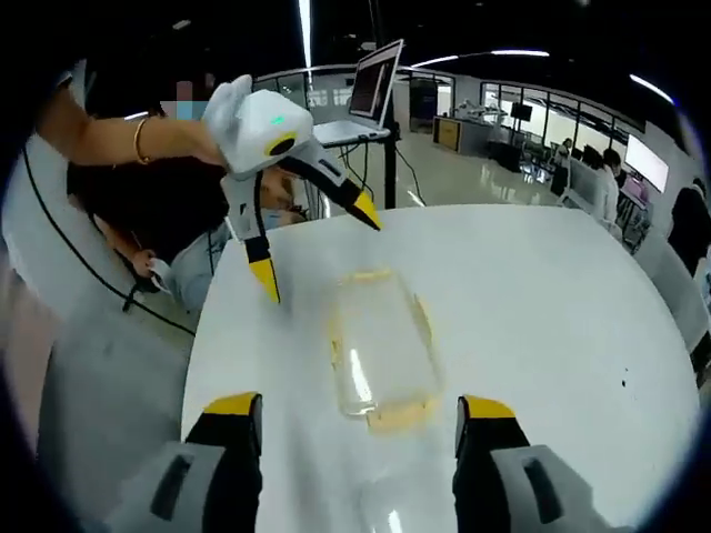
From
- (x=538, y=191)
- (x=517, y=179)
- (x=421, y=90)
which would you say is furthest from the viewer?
(x=421, y=90)

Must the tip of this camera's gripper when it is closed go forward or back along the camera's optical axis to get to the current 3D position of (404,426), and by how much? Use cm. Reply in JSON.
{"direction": "forward", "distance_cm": 5.6}

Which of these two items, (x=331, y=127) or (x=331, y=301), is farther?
(x=331, y=127)

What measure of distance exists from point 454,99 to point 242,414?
620.9 centimetres

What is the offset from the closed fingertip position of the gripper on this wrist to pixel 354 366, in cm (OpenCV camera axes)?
(-1.4, 2.8, 10.4)

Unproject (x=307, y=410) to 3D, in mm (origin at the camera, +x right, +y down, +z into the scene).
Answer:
(-48, 120, 200)

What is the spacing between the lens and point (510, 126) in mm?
3172

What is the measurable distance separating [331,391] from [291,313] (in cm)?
11.6

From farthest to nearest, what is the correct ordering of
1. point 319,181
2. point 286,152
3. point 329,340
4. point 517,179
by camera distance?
point 517,179, point 329,340, point 319,181, point 286,152

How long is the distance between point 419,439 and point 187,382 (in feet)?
0.878

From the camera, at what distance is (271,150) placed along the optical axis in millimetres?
146

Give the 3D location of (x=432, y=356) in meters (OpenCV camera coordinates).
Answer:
(0.080, 0.076, 0.234)

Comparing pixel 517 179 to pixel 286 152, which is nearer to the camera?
pixel 286 152

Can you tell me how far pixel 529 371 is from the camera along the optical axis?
204mm

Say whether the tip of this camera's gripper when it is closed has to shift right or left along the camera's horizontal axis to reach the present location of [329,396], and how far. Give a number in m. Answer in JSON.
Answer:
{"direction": "left", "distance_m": 0.039}

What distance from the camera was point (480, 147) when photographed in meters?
3.548

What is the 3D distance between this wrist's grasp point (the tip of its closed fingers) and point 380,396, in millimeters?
95

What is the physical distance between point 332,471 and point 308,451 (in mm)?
29

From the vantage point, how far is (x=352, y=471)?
156mm

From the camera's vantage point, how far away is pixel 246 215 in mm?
192

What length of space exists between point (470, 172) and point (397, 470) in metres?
3.766

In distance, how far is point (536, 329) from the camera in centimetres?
24.3

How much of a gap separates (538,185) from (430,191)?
2429 millimetres

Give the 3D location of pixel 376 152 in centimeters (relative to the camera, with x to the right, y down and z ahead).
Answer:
(31.0, -223.8, 346.8)

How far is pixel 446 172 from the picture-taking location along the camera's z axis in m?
2.896

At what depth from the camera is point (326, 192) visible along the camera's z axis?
22.7 cm

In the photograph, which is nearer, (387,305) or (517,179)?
(387,305)
